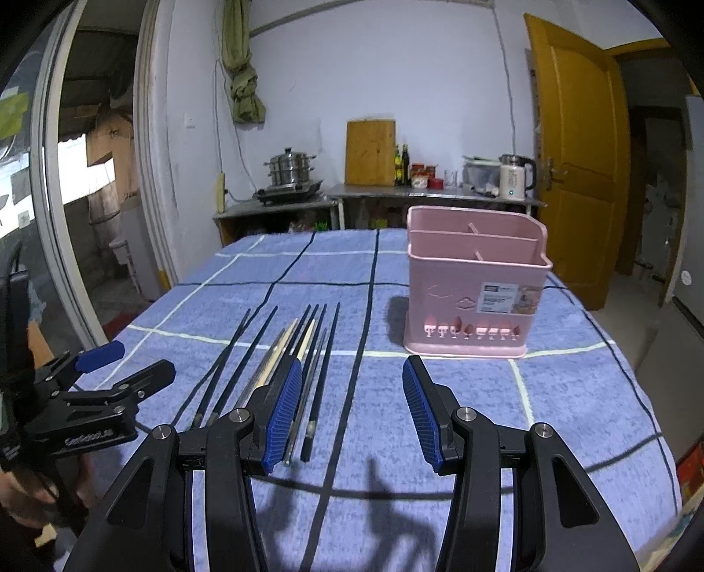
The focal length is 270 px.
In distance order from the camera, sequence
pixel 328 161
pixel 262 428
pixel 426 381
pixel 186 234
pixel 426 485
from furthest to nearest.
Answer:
pixel 328 161, pixel 186 234, pixel 426 485, pixel 426 381, pixel 262 428

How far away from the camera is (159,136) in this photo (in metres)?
0.90

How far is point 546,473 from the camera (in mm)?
45

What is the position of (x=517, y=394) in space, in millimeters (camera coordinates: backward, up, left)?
(-209, -93, -159)

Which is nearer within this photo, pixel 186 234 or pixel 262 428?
pixel 262 428

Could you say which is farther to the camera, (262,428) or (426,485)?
(426,485)

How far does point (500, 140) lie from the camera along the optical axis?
1336 millimetres

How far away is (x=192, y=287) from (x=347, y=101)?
1.57 m

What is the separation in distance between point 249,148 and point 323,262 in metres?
1.59

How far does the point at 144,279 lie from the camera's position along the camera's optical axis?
1663 mm

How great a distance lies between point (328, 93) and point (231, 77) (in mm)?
687

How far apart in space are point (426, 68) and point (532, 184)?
0.98 m

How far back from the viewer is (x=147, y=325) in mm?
354

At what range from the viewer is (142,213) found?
1.36 m

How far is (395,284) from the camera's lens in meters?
0.41

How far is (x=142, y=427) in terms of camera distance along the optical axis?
0.19 m

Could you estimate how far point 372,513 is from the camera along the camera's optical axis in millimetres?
136

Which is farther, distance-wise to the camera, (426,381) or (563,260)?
(563,260)

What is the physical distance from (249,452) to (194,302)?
423 mm

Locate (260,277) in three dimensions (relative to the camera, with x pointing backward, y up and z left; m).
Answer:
(-0.481, 0.034, 0.165)

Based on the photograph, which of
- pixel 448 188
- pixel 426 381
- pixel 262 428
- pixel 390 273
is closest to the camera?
pixel 262 428

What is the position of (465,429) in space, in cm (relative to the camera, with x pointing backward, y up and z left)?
(-6.8, -3.9, -3.4)

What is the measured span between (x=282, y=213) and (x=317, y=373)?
4.556 feet
